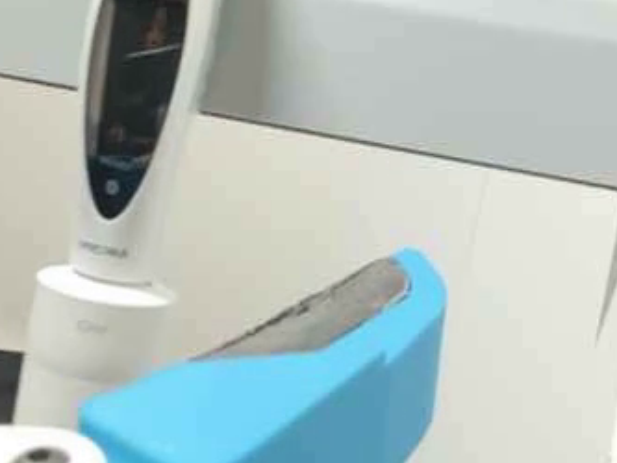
### Guess how far the point at 608,404 is from the lens. Answer in cm.
21.5

### From the camera's point of view, is the point at 432,249 more than 20 cm away? True or false?
True

### How much distance lies between the point at 608,404 and the point at 499,423, point to point (cm)?
14.0

### Tell me the distance from the viewpoint to the point at 488,197. Answer in cm.
36.9

### How long would a straight line from the point at 432,249 to the point at 569,393 be (cm)?
12.2

